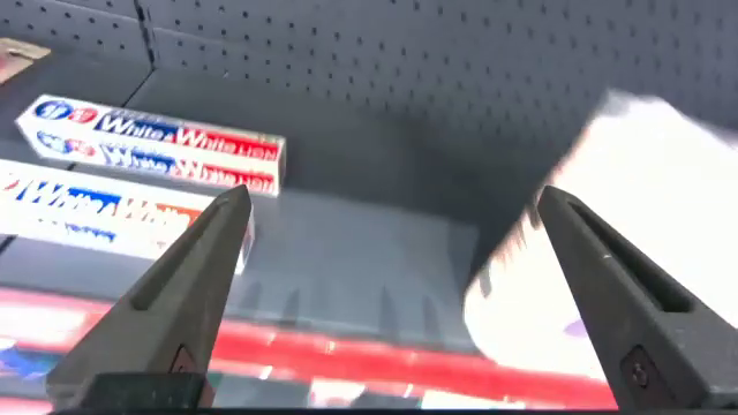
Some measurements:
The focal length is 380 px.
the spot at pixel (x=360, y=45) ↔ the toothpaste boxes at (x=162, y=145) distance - 0.261 m
